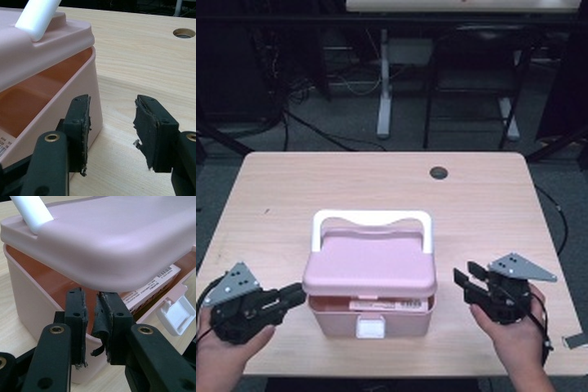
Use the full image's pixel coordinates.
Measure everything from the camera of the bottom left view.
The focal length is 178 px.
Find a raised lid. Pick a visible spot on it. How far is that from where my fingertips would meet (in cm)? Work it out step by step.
Where the fingertips would meet: pixel (91, 304), depth ~ 11.2 cm
Raised lid: pixel (122, 232), depth ~ 10.1 cm
Forward = object depth - fingertip depth = 10.1 - 11.2 = -1.1 cm
Right of the fingertips ~ 1.7 cm
Down from the fingertips ~ -4.2 cm
Total distance = sqrt(forward**2 + right**2 + down**2) = sqrt((-1.1)**2 + 1.7**2 + (-4.2)**2) = 4.7 cm
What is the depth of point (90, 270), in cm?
9.8
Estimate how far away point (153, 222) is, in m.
0.13
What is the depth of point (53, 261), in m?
0.12
